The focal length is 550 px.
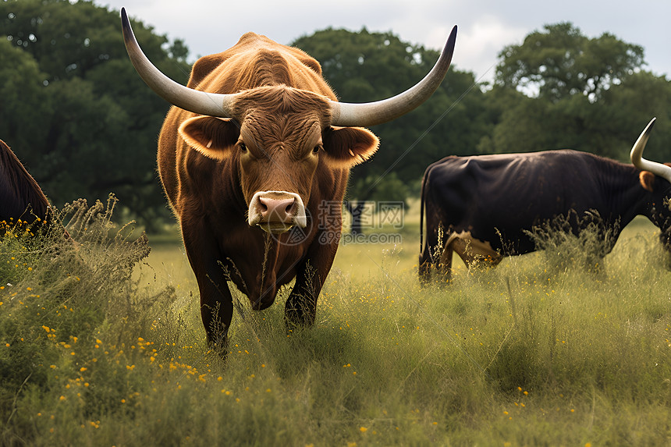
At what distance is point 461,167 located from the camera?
8.23m

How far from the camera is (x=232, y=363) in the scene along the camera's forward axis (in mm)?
3561

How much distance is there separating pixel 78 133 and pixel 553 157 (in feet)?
51.4

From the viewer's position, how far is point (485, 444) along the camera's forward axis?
2744mm

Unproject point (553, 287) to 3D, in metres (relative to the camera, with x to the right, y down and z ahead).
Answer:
(2.44, 0.72, 6.18)

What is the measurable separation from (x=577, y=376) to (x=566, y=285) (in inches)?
104

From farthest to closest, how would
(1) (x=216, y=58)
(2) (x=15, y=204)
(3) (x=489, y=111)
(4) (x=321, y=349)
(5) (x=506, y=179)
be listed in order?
(3) (x=489, y=111) > (5) (x=506, y=179) > (1) (x=216, y=58) > (2) (x=15, y=204) > (4) (x=321, y=349)

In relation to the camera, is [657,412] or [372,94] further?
[372,94]

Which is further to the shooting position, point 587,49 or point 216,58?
point 587,49

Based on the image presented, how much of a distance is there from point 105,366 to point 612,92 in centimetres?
2314

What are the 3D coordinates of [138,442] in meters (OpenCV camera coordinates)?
(-0.91, 1.02, 2.56)

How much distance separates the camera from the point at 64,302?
134 inches

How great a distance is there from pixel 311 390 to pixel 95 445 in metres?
1.18

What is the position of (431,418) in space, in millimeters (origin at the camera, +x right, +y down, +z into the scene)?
(516, 1053, 2980)

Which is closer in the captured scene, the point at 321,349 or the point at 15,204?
the point at 321,349

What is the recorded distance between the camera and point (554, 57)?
2186 cm

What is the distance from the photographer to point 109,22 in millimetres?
19750

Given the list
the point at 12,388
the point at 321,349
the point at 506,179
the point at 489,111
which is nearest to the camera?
the point at 12,388

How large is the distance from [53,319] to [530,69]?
2252cm

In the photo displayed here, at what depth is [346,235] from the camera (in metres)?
8.76

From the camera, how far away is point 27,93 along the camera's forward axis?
56.3 feet

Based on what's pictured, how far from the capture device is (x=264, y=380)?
318 cm

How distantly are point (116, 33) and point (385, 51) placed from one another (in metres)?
10.3
